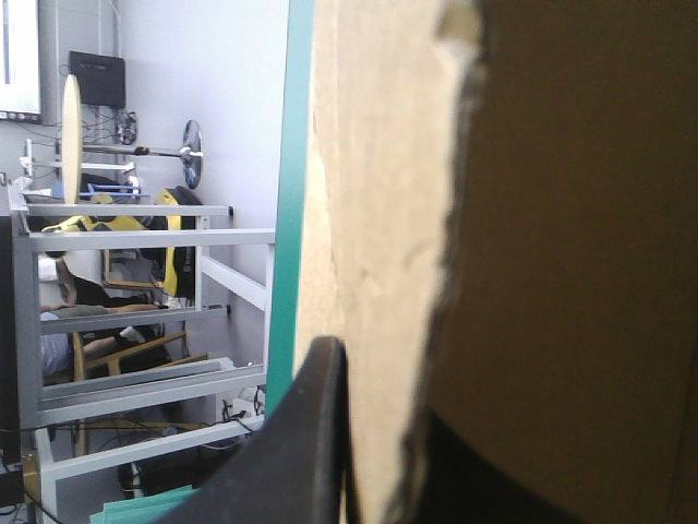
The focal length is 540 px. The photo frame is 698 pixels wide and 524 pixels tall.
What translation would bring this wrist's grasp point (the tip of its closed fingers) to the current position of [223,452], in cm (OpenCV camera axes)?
(-24.9, 41.1, 98.6)

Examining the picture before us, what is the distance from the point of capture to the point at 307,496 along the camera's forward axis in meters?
0.063

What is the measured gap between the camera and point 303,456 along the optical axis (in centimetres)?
7.3

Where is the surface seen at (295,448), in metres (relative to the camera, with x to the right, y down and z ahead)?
(-0.007, 0.030, 0.075)

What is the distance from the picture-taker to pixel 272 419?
84 mm

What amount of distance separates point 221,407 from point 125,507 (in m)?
0.318

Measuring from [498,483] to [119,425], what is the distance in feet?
4.006

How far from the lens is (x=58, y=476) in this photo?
35.81 inches

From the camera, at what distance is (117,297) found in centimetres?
139.7

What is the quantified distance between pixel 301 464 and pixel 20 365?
96.5cm

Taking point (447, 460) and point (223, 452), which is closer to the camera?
point (447, 460)

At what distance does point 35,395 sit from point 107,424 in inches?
10.25

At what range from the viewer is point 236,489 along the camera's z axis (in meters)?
0.065

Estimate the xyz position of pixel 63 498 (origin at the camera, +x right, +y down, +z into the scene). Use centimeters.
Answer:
(-48.8, 45.8, 94.8)

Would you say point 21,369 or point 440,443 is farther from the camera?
point 21,369

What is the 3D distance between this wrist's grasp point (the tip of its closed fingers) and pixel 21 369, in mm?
931

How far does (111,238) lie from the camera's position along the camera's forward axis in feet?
3.159

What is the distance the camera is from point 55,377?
3.951 ft

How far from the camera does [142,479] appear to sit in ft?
3.360

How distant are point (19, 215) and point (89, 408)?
36.8 centimetres

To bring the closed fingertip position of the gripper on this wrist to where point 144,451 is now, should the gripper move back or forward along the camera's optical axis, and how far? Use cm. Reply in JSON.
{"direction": "forward", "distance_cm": 87.8}

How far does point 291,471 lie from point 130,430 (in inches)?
47.89

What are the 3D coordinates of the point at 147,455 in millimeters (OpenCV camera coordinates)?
(-362, 406, 1001)
